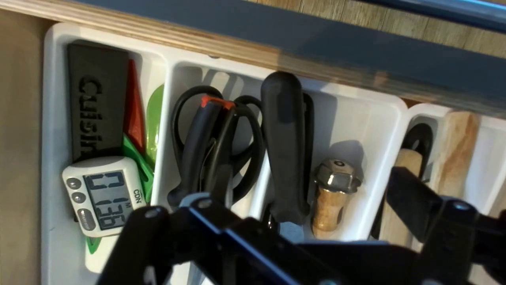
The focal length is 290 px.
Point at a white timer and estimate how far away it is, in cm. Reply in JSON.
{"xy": [104, 196], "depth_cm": 27.1}
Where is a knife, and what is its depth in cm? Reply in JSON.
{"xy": [282, 146], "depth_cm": 21.4}
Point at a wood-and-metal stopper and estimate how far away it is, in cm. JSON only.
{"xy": [333, 194], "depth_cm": 25.3}
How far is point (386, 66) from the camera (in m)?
0.15
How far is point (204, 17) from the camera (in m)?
0.15
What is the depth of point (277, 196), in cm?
24.0
